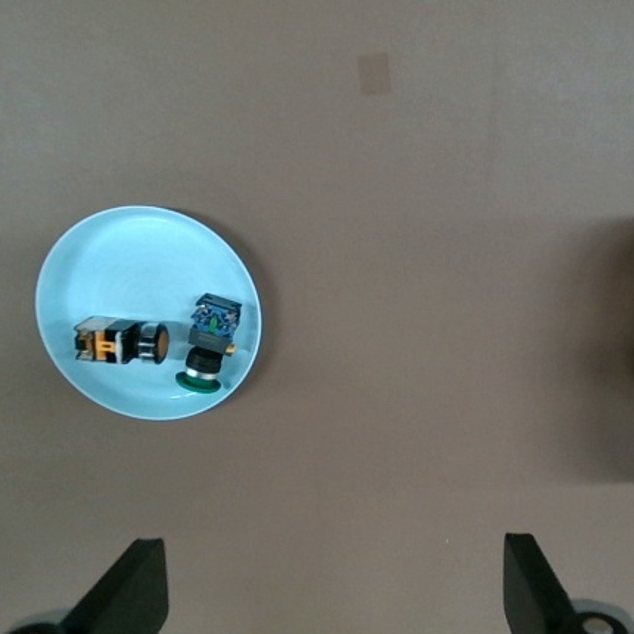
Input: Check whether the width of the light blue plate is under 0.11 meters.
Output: No.
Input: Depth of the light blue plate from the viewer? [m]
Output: 0.478
